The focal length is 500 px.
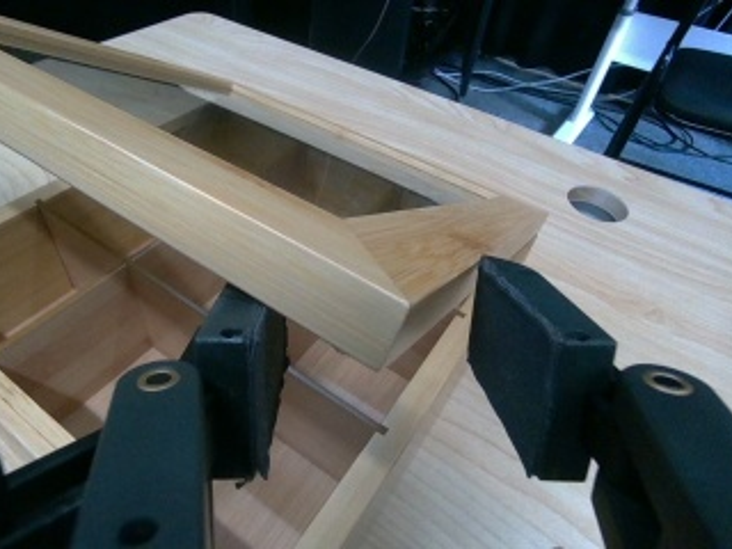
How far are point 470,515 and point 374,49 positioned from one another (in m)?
1.560

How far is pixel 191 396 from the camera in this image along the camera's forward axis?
6.0 cm

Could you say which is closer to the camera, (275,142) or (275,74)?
(275,142)

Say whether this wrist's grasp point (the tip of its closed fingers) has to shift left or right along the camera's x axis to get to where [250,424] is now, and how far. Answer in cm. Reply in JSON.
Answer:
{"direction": "left", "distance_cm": 1.7}

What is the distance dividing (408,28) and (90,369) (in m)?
1.567

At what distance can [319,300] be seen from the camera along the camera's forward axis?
7.9 cm

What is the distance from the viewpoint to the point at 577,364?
0.237 feet

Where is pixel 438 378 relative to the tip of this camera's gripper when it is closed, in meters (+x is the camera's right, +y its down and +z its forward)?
(0.028, 0.035, 0.088)

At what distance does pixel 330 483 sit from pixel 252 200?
18.6 centimetres

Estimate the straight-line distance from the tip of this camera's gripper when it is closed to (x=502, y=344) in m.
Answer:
0.034

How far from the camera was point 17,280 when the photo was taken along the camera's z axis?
0.250 metres

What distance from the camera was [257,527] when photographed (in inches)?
8.52

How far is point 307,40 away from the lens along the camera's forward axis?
1487 mm

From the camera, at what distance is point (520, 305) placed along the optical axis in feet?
0.270

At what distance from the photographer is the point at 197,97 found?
297mm

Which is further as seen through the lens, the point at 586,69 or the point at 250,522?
the point at 586,69

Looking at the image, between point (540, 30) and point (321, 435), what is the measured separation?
2.160m

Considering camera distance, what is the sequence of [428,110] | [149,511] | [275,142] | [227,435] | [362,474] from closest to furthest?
[149,511]
[227,435]
[362,474]
[275,142]
[428,110]

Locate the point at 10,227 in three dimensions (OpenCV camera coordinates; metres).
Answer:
(-0.177, -0.023, 0.235)

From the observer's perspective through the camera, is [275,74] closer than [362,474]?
No

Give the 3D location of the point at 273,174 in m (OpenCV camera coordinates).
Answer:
(-0.060, -0.064, 0.316)

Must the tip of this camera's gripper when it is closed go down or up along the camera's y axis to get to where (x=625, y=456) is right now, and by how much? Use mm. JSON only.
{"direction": "down", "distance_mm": 17}

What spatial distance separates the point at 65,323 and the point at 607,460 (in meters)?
0.212

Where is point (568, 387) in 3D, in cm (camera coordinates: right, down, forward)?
(2.9, 1.6, 7.4)

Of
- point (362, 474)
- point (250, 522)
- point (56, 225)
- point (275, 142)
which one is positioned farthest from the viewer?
point (275, 142)

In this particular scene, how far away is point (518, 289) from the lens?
0.282 ft

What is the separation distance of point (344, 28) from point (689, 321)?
1.363 meters
